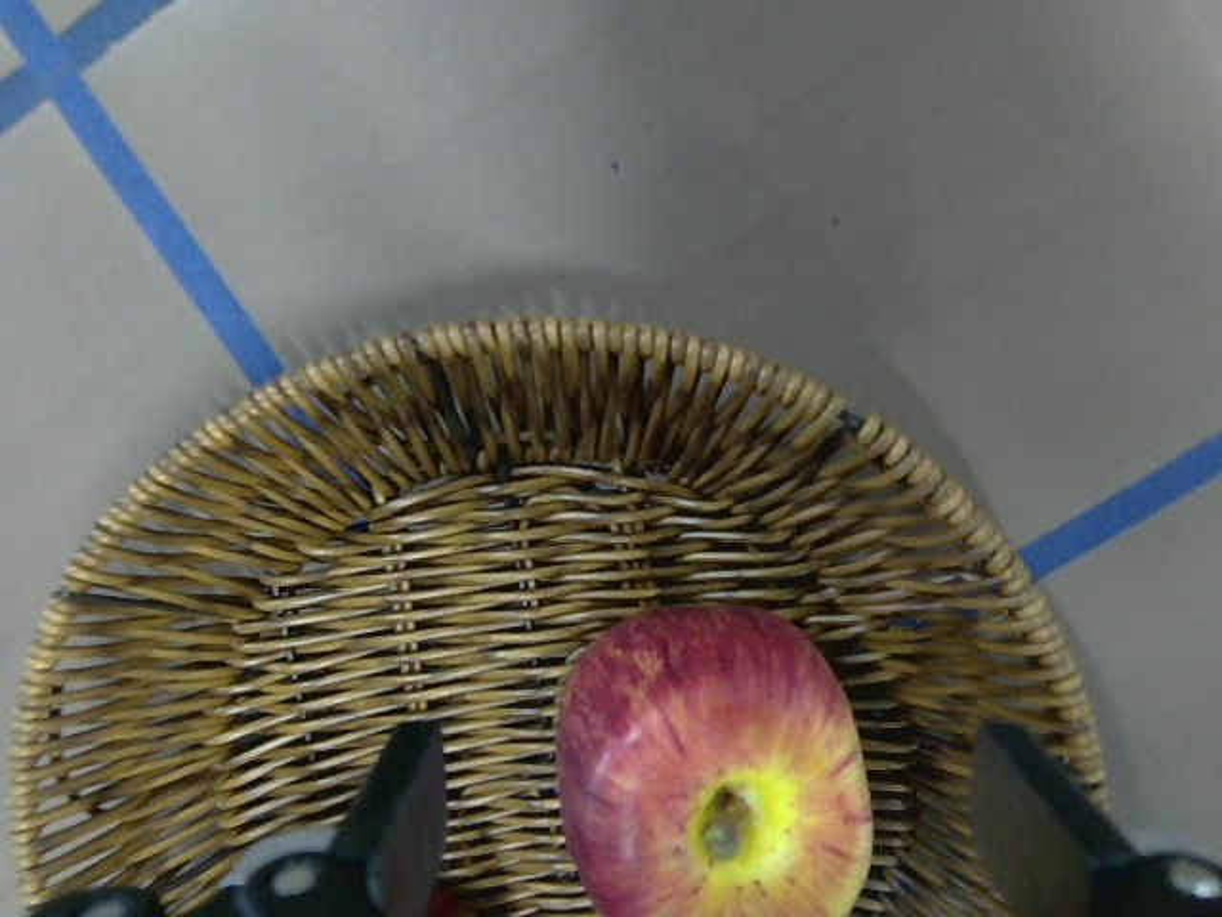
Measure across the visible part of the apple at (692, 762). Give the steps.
Actual size ≈ 6.7 cm
Endpoints: (556, 762), (862, 762)
Apparent size = 862 − 556 = 306 px
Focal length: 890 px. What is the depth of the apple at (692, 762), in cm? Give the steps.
Depth = focal length × actual size ÷ apparent size = 890 × 6.7 ÷ 306 = 19.5 cm
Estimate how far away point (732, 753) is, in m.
0.18
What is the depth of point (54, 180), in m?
0.23
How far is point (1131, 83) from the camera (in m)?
0.21
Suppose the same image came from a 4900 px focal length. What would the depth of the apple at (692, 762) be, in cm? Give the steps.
Depth = focal length × actual size ÷ apparent size = 4900 × 6.7 ÷ 306 = 107.3 cm
